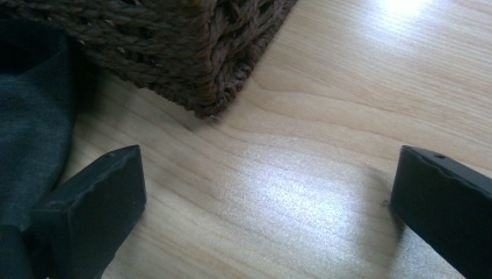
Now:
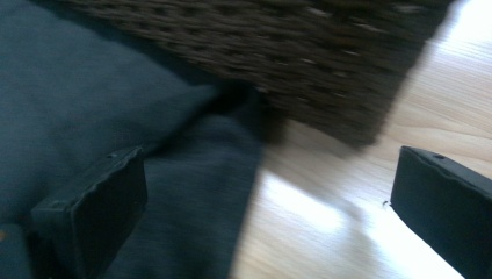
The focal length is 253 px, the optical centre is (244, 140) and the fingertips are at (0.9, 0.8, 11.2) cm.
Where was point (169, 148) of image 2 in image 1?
out of view
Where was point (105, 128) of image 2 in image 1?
out of view
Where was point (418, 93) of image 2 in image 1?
[291, 54]
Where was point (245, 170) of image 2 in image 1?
[48, 149]
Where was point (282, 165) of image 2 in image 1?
[117, 143]
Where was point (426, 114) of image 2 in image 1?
[297, 77]
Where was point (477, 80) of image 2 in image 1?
[353, 41]
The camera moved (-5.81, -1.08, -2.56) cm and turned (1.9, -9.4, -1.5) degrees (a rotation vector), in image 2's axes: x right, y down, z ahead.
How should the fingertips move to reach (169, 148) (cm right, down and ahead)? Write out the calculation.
In image 1: out of view, so can't triangulate
Depth by eye ≈ 13.7 cm
Right of the camera = (x − centre x) × depth / focal length = (169 − 244) × 13.7 / 253 = -4.1 cm
Down from the camera = (y − centre y) × depth / focal length = (148 − 140) × 13.7 / 253 = 0.4 cm
Offset = (right, down, depth) − fingertips = (-4.1, 0.4, 13.7) − (0.9, 0.8, 11.2) = (-5.0, -0.4, 2.5) cm
Between the fingers? no
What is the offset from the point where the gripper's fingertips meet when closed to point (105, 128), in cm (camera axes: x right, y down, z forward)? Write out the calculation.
In image 1: out of view, so can't triangulate
Depth by eye ≈ 14.1 cm
Right of the camera ≈ -7.9 cm
Down from the camera ≈ -0.7 cm
Offset = (right, down, depth) − fingertips = (-7.9, -0.7, 14.1) − (0.9, 0.8, 11.2) = (-8.8, -1.5, 2.9) cm
Between the fingers? no
